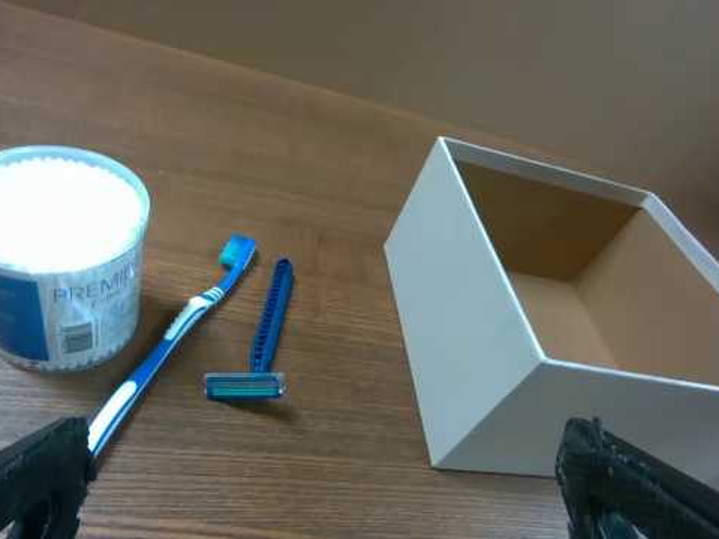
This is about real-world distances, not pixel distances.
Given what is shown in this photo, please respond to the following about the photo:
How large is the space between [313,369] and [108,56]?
40.1 centimetres

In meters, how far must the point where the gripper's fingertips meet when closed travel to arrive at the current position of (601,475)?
0.05

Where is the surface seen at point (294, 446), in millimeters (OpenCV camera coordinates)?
(-34, 92, 249)

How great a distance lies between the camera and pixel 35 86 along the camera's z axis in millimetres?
396

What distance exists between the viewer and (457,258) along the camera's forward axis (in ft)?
0.92

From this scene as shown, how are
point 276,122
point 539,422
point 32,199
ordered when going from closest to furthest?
1. point 32,199
2. point 539,422
3. point 276,122

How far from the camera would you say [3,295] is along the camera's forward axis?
190mm

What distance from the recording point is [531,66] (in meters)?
0.60

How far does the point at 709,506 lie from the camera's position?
0.06 m

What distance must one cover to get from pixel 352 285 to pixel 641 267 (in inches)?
8.67

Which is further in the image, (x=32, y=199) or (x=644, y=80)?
(x=644, y=80)

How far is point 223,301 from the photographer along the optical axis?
0.986 ft

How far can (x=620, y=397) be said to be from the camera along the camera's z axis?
0.762ft

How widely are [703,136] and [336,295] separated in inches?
24.84

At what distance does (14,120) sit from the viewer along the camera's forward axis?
355mm

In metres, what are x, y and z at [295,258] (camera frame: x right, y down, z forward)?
(-0.047, -0.008, 0.353)

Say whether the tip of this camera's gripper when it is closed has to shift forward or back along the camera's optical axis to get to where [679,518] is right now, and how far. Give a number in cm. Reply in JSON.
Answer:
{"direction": "back", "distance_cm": 2.8}

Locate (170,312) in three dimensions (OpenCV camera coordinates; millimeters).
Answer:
(-112, 25, 281)

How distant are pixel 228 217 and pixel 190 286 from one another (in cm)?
7.8

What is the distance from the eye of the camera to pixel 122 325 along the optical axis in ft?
0.78

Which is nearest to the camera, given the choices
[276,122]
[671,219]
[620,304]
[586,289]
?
[671,219]

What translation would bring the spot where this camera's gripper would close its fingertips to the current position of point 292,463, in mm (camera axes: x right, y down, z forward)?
(-27, 64, 147)

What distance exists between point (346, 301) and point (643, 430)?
0.608ft

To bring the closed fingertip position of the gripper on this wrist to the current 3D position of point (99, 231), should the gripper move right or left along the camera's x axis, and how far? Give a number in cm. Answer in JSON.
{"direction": "left", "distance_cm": 10.6}

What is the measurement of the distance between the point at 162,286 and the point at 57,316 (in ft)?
0.30

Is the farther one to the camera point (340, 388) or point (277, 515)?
point (340, 388)
